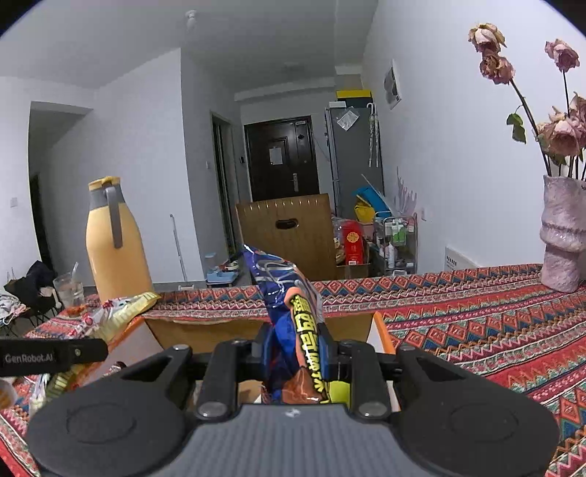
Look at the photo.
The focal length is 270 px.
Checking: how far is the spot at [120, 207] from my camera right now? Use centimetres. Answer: About 48.2 cm from the camera.
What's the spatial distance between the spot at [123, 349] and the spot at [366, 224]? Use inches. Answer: Approximately 91.2 in.
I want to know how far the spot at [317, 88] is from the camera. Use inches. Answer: Somewhere near 150.6 in.
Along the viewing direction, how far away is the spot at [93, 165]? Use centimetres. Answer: Estimated at 251.4 cm.
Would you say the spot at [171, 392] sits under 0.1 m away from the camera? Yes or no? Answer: Yes.
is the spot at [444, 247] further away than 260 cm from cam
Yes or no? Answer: No.
